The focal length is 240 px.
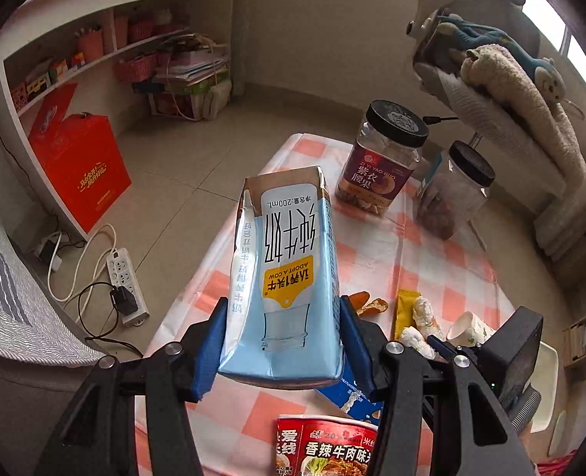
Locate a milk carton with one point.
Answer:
(285,274)

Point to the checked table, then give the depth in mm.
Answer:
[424, 258], 357 mm

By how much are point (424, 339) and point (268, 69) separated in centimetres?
129.0

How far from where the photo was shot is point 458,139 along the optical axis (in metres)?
0.97

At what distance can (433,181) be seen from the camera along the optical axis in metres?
0.35

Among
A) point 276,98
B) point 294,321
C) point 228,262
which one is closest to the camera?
point 294,321

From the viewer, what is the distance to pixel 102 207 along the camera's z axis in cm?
60.9

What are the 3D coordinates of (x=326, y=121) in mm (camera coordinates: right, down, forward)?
(172, -599, 1108)

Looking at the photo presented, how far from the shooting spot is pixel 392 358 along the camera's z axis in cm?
6.8

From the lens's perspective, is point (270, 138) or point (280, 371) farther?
point (270, 138)

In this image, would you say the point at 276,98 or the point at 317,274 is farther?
the point at 276,98

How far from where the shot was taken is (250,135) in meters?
0.95

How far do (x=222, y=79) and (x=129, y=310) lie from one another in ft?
3.46

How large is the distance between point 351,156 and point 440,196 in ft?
0.56

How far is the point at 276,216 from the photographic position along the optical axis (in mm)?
132

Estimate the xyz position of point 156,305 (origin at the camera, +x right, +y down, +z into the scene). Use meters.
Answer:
(-0.337, 0.166, 0.505)

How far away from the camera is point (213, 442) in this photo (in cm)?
17.7

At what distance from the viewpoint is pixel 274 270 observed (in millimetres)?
114

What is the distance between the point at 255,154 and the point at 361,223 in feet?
2.07
